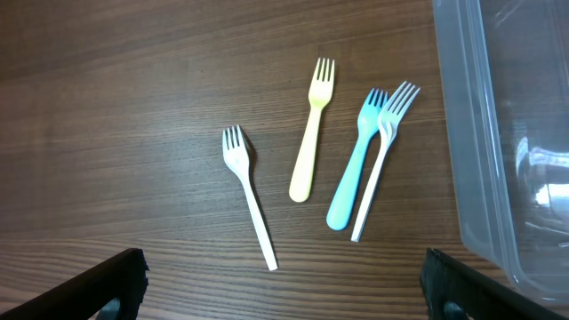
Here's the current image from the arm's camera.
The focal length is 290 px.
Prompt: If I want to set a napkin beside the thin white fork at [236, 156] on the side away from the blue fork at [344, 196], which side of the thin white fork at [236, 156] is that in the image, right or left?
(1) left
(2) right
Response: 1

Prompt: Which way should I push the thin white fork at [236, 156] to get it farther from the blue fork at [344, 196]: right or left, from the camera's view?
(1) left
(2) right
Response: 1

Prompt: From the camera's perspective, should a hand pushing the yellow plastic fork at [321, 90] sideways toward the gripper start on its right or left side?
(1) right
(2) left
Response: 1

